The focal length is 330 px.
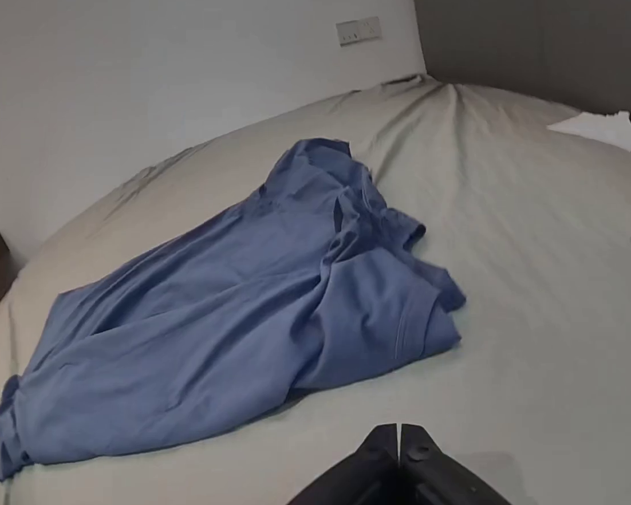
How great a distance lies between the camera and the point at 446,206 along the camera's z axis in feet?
1.111

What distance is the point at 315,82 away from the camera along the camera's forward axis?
1.244 m

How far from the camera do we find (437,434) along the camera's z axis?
0.156m

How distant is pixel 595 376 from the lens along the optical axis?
0.449 feet

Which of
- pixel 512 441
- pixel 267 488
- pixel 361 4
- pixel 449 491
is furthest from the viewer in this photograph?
pixel 361 4

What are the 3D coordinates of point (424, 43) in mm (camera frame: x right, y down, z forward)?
(382, -871, 1114)

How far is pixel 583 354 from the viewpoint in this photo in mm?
152

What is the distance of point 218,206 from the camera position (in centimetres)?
58.0

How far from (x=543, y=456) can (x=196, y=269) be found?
1.304 ft

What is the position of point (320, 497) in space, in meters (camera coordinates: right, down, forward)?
(-0.002, 0.056, 0.062)

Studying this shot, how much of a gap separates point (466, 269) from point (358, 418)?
15.4 cm

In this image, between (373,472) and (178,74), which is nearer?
(373,472)

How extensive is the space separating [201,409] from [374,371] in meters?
0.138

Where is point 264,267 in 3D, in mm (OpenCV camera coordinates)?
(-55, 15, 350)

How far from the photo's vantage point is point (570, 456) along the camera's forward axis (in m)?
0.111

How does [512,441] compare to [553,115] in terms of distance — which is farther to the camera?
[553,115]

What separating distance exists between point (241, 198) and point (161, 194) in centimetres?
42.2

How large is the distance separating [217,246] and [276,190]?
111 mm

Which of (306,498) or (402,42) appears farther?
(402,42)

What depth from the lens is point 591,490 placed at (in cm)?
9.0

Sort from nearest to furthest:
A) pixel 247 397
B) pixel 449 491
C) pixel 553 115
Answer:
1. pixel 449 491
2. pixel 247 397
3. pixel 553 115

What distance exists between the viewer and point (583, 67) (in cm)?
44.0

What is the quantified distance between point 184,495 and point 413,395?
0.177 m
